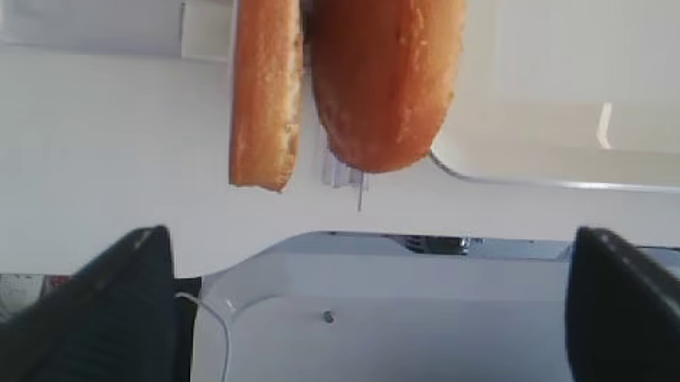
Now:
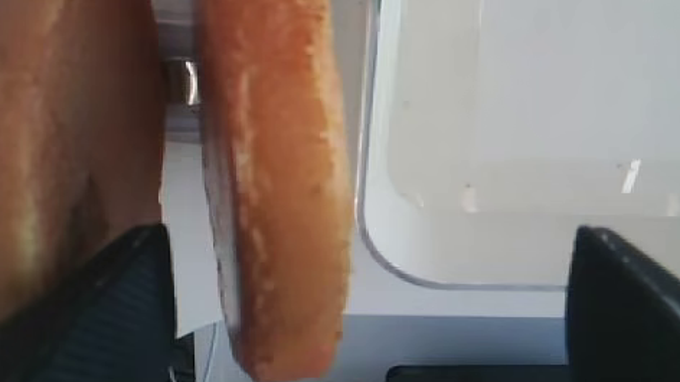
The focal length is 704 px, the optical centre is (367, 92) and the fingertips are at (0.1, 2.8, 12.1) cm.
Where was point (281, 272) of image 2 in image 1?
[430, 36]
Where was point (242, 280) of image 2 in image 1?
[407, 44]
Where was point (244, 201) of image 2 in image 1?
out of view
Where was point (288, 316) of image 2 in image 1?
[429, 69]
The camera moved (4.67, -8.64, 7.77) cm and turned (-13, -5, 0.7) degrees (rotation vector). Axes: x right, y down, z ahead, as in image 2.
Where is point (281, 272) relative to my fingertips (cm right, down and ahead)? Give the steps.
Match in image 1: (430, 36)
Lens distortion: small
Without the rotation = (430, 36) rotated by (13, 5, -0.7) degrees = (495, -134)
Disparity in y = -134 - 272 = -406 px
Pixels from centre = -134 - 92 = -226 px
Depth = (focal length × move down - pixels from centre × move ahead) / disparity = (704 × (-8.64) - (-226) × 7.77) / (-406) = (-6082.56 - (-1756.02)) / (-406) = -4326.54 / (-406) = 10.7 cm
Right of the camera = (x - centre x) × depth / focal length = (281 - 367) × 10.7 / 704 = -1.3 cm
Down from the camera = (y - centre y) × depth / focal length = (272 - 92) × 10.7 / 704 = 2.7 cm
From the fingertips = (right, down, depth) - fingertips = (-1.3, 2.7, 10.7) - (0.1, 2.8, 12.1) = (-1.4, -0.1, -1.4) cm
Would the fingertips close on that exact spot? yes
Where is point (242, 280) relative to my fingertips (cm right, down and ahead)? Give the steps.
Match in image 1: (407, 44)
Lens distortion: small
Without the rotation = (407, 44) rotated by (13, 5, -0.7) degrees = (471, -124)
Disparity in y = -124 - 280 = -404 px
Pixels from centre = -124 - 92 = -216 px
Depth = (focal length × move down - pixels from centre × move ahead) / disparity = (704 × (-8.64) - (-216) × 7.77) / (-404) = (-6082.56 - (-1678.32)) / (-404) = -4404.24 / (-404) = 10.9 cm
Right of the camera = (x - centre x) × depth / focal length = (242 - 367) × 10.9 / 704 = -1.9 cm
Down from the camera = (y - centre y) × depth / focal length = (280 - 92) × 10.9 / 704 = 2.9 cm
From the fingertips = (right, down, depth) - fingertips = (-1.9, 2.9, 10.9) - (0.1, 2.8, 12.1) = (-2.0, 0.1, -1.2) cm
Would the fingertips close on that exact spot? maybe
